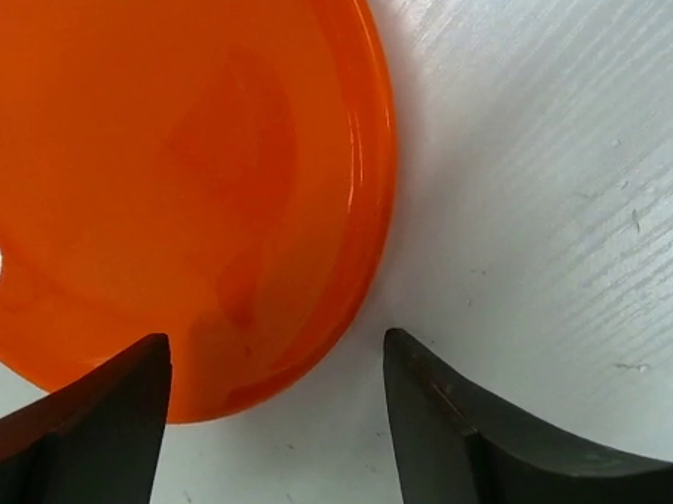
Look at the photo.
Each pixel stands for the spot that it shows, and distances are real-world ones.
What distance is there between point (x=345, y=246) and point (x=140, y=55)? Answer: 2.7 inches.
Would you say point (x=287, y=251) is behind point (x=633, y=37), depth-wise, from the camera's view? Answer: Yes.
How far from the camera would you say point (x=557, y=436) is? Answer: 3.2 inches.
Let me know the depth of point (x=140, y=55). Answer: 5.4 inches.
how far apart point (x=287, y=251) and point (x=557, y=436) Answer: 3.2 inches.
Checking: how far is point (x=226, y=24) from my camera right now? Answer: 5.2 inches.
